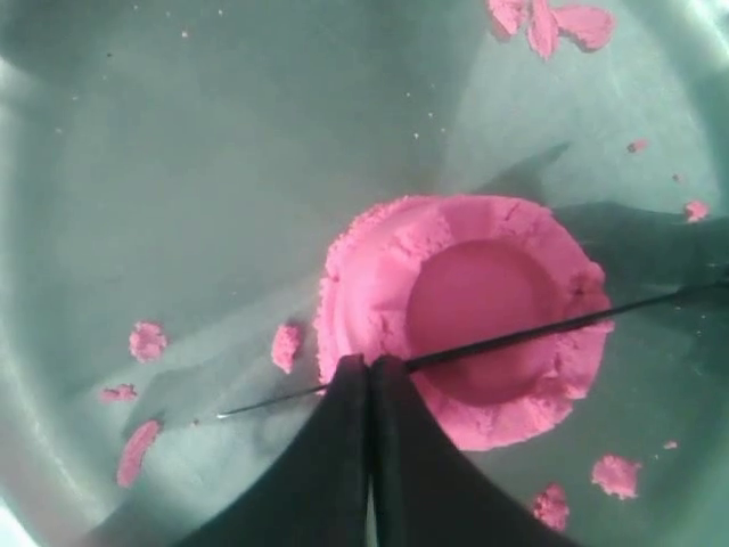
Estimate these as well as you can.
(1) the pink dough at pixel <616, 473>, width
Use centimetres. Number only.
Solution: 1.4
